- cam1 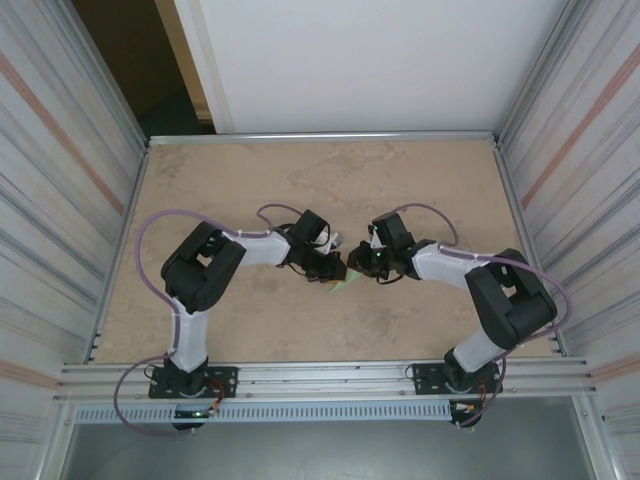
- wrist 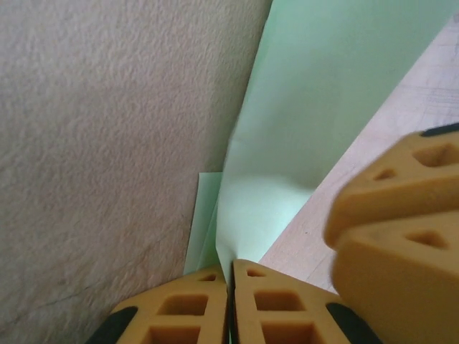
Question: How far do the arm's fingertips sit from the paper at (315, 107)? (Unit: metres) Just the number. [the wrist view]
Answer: 0.062

